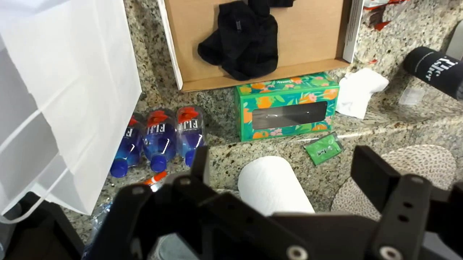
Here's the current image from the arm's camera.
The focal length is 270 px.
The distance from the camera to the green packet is 64.6 centimeters.
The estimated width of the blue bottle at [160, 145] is 6.6 centimeters.
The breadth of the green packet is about 7.8 centimeters.
